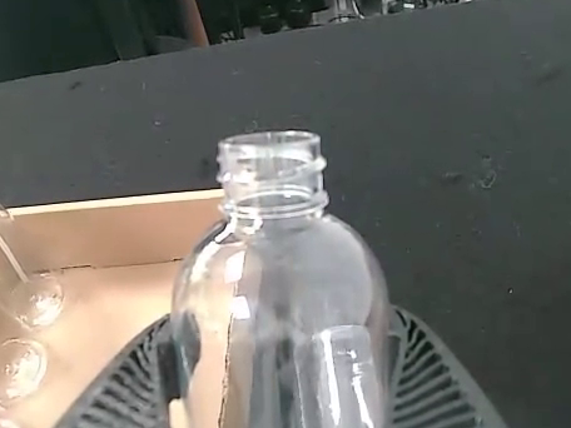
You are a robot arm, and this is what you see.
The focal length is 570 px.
The scene depth at point x=396, y=107 is 13.7 in.
In this image, the depth of point x=75, y=328 is roughly 11.9 in.
The range from the camera to point x=555, y=147 is 12.1 in.
The z-distance from the camera to point x=216, y=100 is 15.1 in.
The distance between the lens and point x=56, y=89 is 16.7 in.
